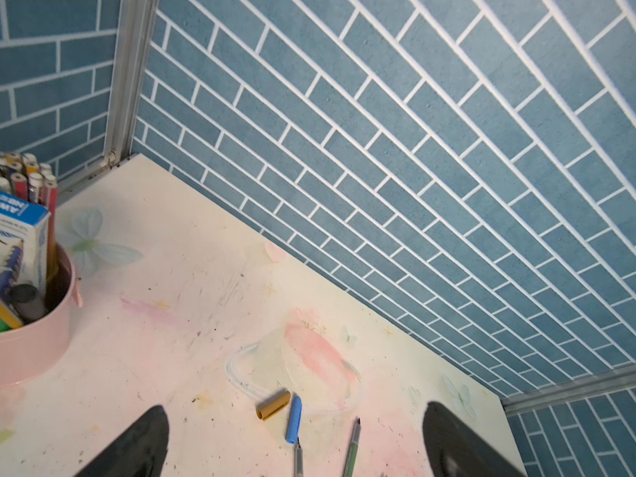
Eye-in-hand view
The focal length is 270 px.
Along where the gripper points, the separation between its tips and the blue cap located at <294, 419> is 180 millimetres.
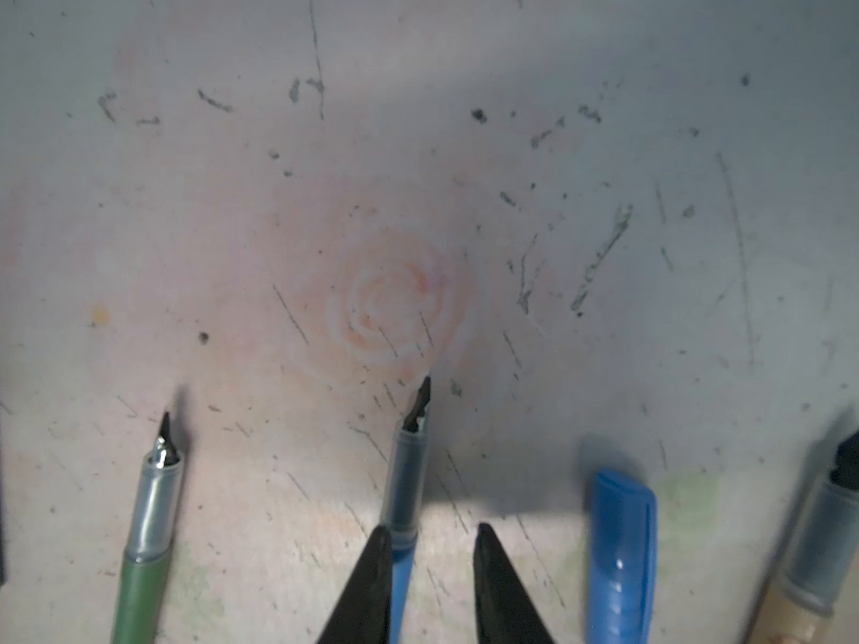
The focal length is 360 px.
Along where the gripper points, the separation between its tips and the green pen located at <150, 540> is 7 millimetres.
